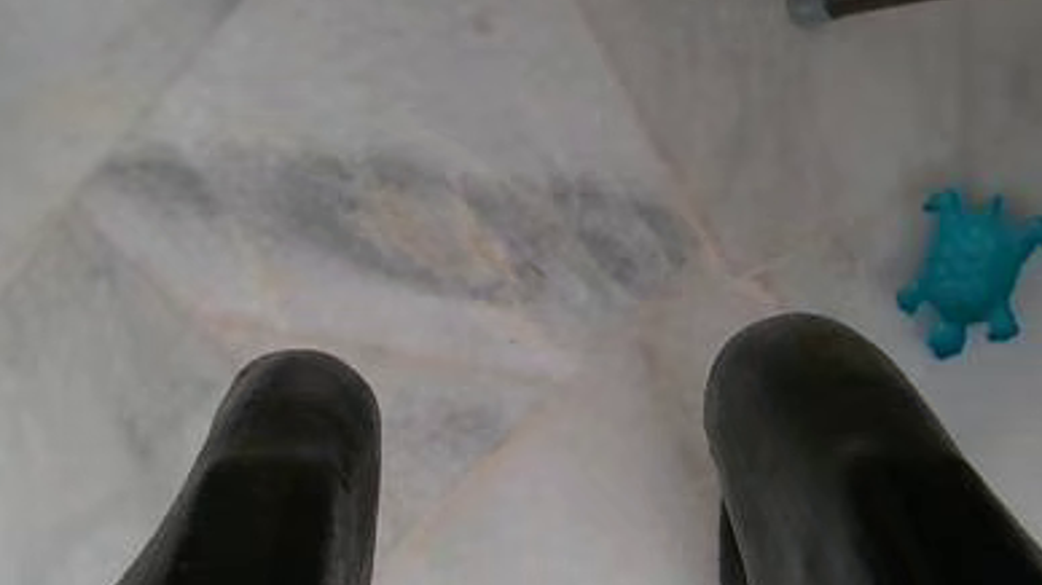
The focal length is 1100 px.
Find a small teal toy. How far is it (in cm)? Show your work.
Location: (973, 267)
Edge pixels: (935, 355), (1002, 197)
Size in pixels = √((1002 − 935)² + (355 − 197)²) = 172 px
Actual size ≈ 9.8 cm
Depth = focal length × actual size ÷ size in pixels = 1100 × 9.8 ÷ 172 = 62.7 cm
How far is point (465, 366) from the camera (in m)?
0.69
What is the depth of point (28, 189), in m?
0.76
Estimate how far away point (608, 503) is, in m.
0.68
